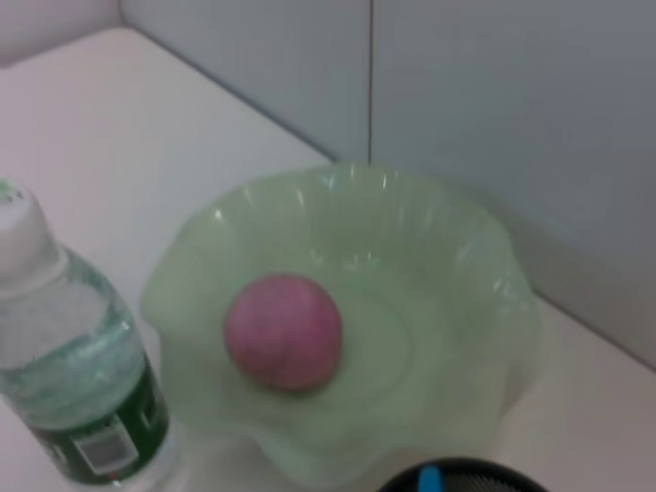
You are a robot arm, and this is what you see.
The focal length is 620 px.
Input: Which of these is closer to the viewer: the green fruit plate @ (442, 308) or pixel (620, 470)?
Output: pixel (620, 470)
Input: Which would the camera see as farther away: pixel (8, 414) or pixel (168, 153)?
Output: pixel (168, 153)
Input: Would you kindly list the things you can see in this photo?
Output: There is a clear bottle, a pale green dish, a pink object, and part of a black object with a blue detail.
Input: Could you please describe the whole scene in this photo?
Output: A pale green dish with a wavy rim sits on a white surface near a light grey panel, with a pink object resting inside it. A clear bottle with a white cap and a dark green label stands to the left. Part of a black object with a blue detail shows at the bottom edge.
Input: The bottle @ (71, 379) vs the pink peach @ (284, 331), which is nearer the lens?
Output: the bottle
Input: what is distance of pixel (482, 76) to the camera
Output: ~35.1 cm
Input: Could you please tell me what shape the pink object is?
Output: Roughly round, like a ball.
